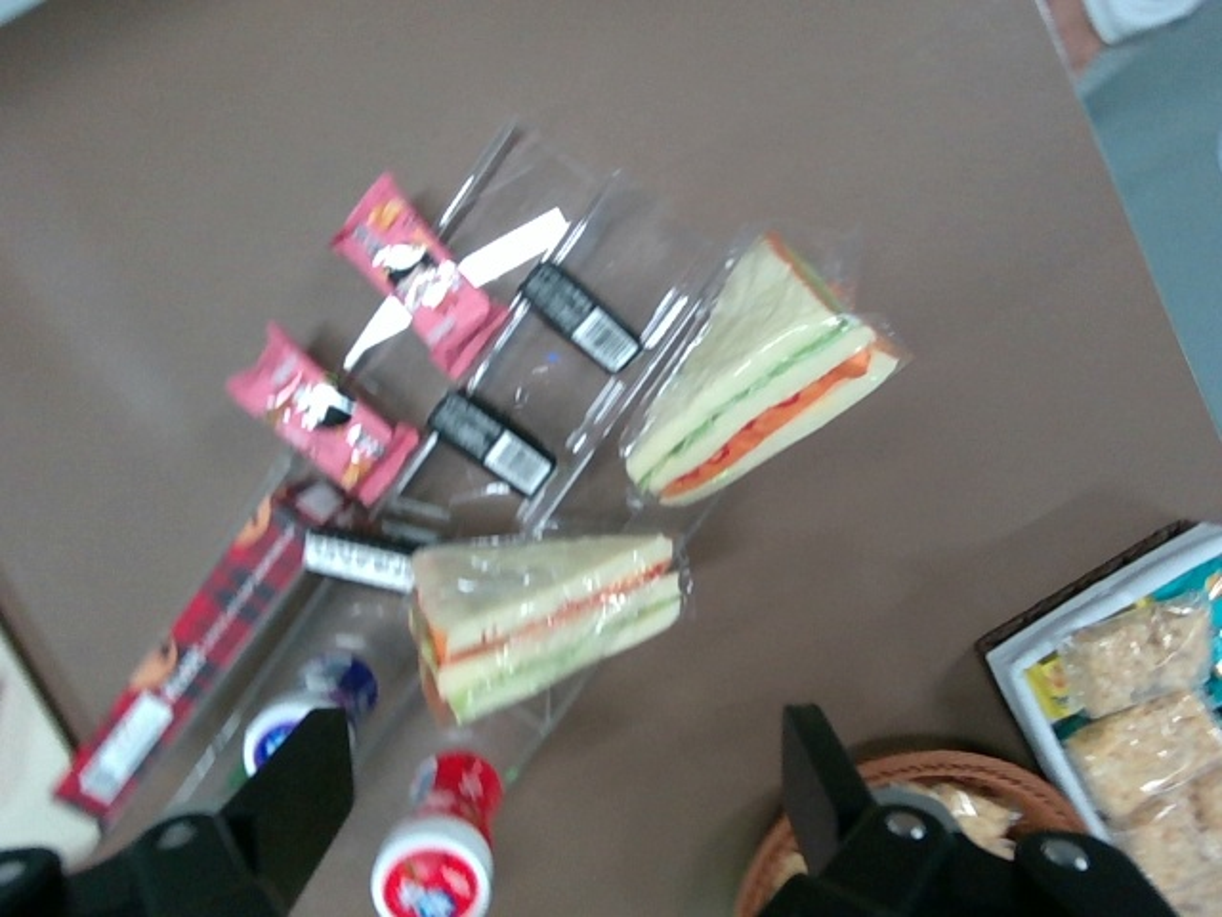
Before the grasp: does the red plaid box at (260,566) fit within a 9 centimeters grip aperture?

Yes.

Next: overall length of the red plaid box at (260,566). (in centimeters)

around 24.5 centimeters

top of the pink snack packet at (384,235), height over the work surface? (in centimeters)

It reaches 6.8 centimeters.

